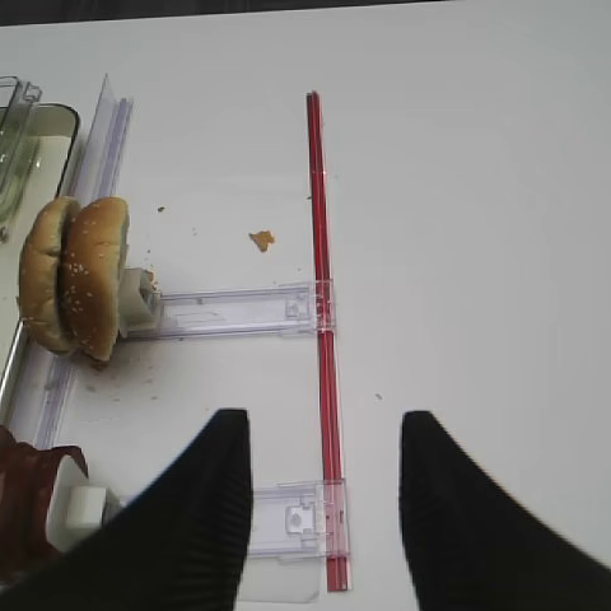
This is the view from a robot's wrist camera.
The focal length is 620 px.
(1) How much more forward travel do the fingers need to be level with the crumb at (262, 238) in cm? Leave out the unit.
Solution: 32.7
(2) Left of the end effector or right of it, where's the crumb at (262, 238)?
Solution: left
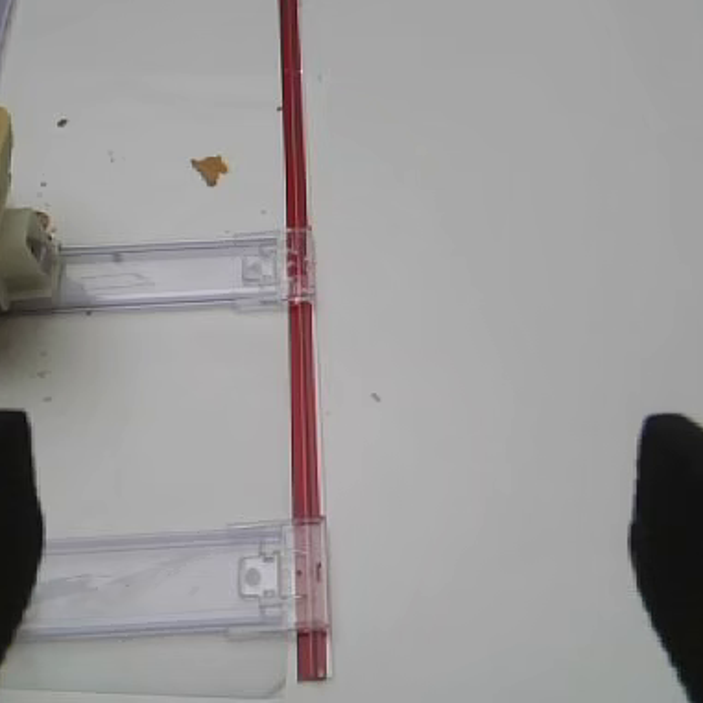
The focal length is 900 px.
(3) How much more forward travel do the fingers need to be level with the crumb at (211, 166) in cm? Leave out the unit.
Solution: 32.6
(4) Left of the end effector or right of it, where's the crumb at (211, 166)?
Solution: left
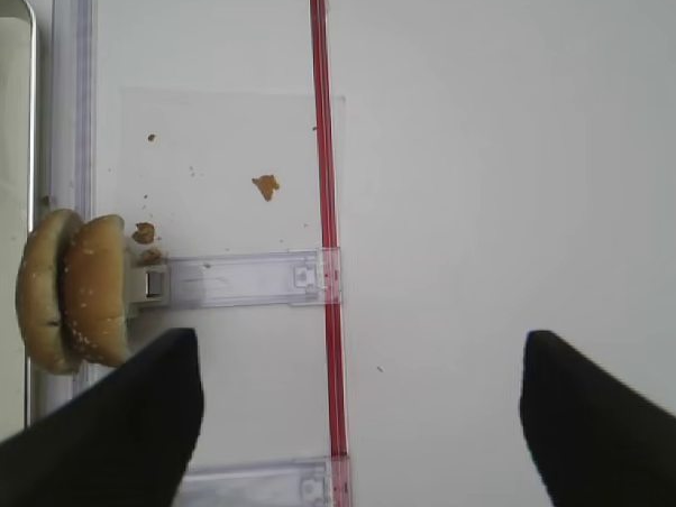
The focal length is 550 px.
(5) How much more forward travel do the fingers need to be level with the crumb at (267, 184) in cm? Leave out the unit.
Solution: 26.2
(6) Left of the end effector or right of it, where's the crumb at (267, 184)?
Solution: left
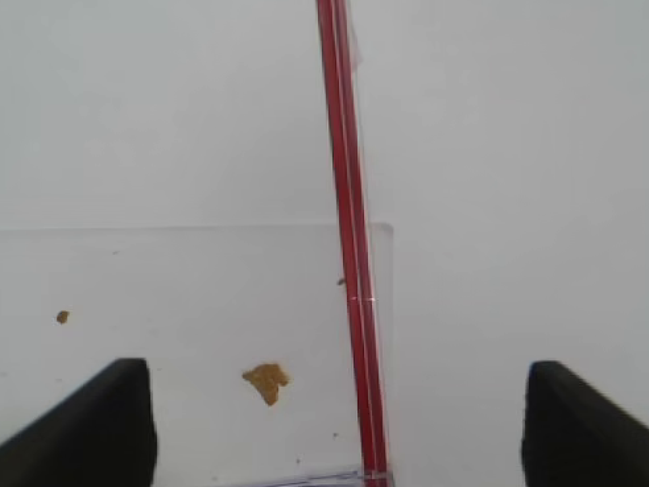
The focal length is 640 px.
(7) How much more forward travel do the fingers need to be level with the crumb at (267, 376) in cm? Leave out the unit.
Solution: 12.7
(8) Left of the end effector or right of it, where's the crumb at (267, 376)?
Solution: left
